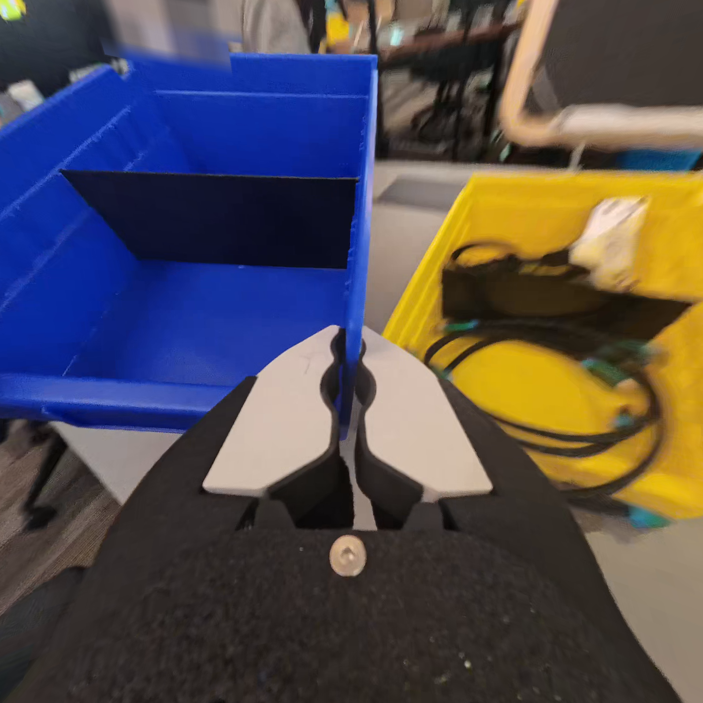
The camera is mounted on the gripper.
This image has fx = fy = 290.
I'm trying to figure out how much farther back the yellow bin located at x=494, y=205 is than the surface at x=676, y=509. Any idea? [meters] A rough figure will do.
Around 0.18 m deeper.
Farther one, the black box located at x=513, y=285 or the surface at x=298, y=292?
The black box located at x=513, y=285 is further away.
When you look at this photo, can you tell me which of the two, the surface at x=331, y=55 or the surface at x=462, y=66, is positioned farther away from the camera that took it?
The surface at x=462, y=66, I'd say.
